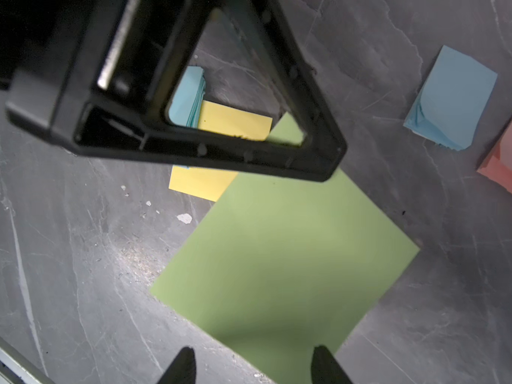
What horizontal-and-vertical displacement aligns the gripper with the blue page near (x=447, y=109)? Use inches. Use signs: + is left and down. (-6.3, -2.8)
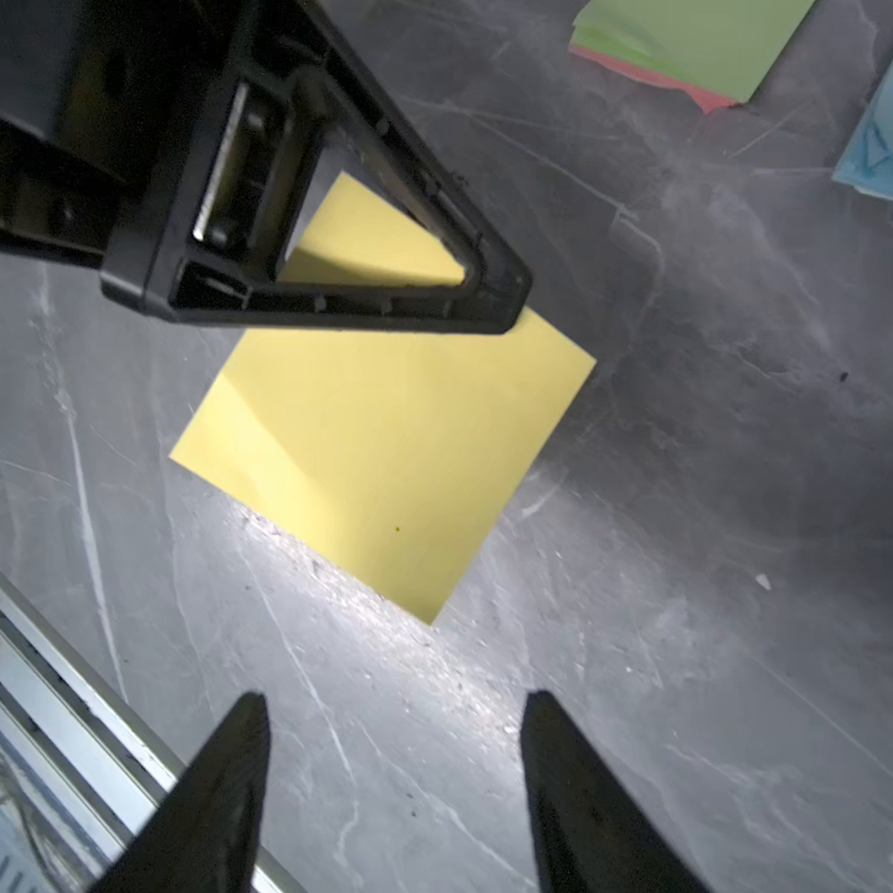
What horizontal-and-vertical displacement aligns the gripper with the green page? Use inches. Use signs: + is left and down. (-5.0, -5.0)
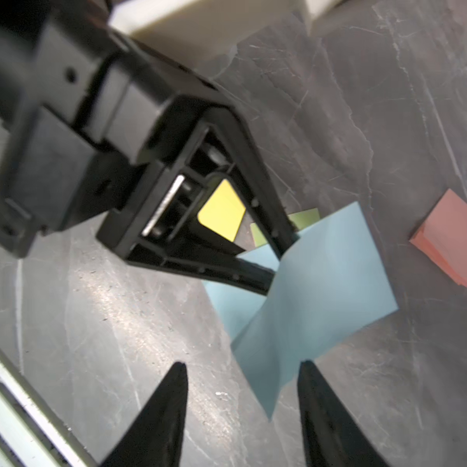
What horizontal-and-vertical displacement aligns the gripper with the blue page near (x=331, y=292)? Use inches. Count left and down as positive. (-1.7, -0.4)
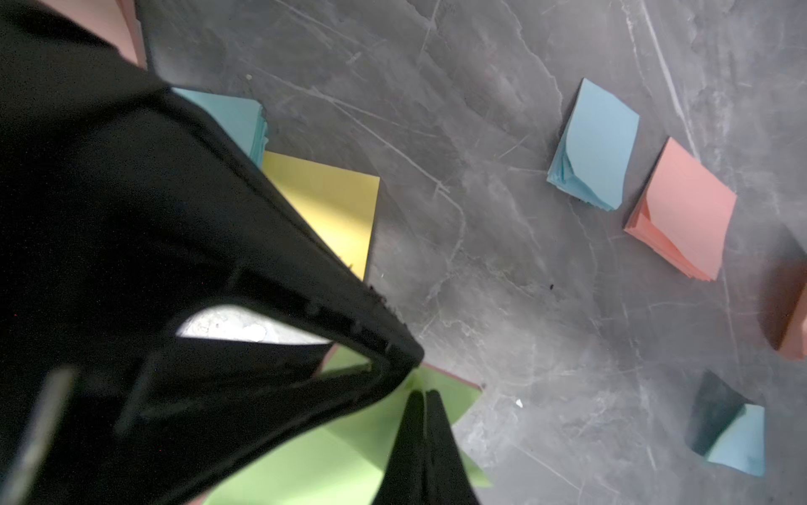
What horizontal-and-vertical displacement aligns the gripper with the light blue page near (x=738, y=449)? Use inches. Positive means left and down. (-10.0, 5.8)
